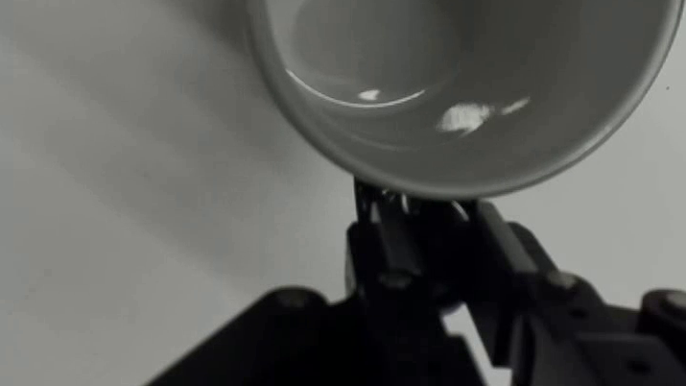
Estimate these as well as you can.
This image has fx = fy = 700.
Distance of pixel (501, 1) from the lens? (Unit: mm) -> 206 millimetres
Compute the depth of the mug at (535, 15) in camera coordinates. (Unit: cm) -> 19.1 centimetres
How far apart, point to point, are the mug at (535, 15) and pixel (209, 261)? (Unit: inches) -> 6.6 inches
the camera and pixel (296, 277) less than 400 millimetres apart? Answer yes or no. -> yes
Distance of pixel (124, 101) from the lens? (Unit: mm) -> 268 millimetres
